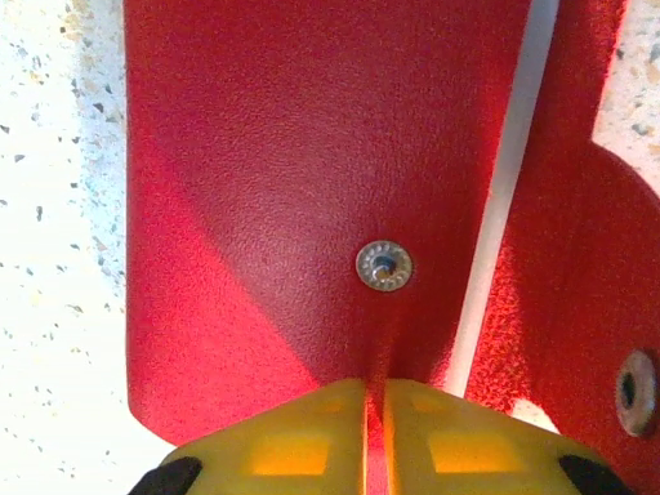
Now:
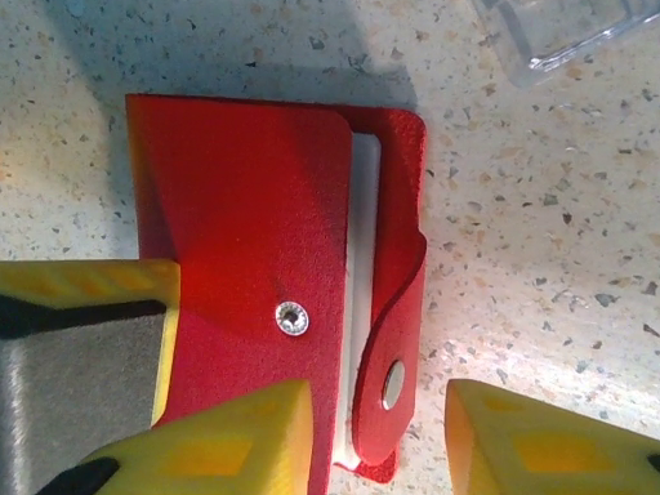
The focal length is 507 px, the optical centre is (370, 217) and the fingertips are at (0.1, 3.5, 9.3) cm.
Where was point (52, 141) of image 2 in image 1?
out of view
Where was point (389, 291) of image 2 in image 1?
[532, 236]
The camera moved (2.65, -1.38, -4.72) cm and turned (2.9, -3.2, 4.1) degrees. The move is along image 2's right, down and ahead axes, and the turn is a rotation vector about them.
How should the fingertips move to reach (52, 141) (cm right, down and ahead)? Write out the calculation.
Same point in image 1: out of view, so can't triangulate
Depth ≈ 16.7 cm
Right of the camera ≈ -10.6 cm
Down from the camera ≈ -2.6 cm
Offset = (right, down, depth) − fingertips = (-10.6, -2.6, 16.7) − (0.1, 3.5, 9.3) = (-10.7, -6.1, 7.4) cm
Between the fingers? no
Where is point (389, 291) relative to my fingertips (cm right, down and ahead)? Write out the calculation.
Same point in image 1: (532, 236)
Lens distortion: small
Corrected for the turn = (532, 236) rotated by (-2.9, 3.2, -4.1) degrees = (566, 249)
Disparity in x = 566 − 389 = 177 px
Pixels from centre = 566 − 370 = 196 px
Depth = (focal length × move right − pixels from centre × move ahead) ÷ disparity = (507 × 2.65 − 196 × (-4.72)) ÷ 177 = (1343.55 − (-925.12)) ÷ 177 = 2268.67 ÷ 177 = 12.8 cm
Right of the camera = (x − centre x) × depth ÷ focal length = (389 − 370) × 12.8 ÷ 507 = 0.5 cm
Down from the camera = (y − centre y) × depth ÷ focal length = (291 − 217) × 12.8 ÷ 507 = 1.9 cm
Offset = (right, down, depth) − fingertips = (0.5, 1.9, 12.8) − (0.1, 3.5, 9.3) = (0.4, -1.6, 3.5) cm
Between the fingers? no
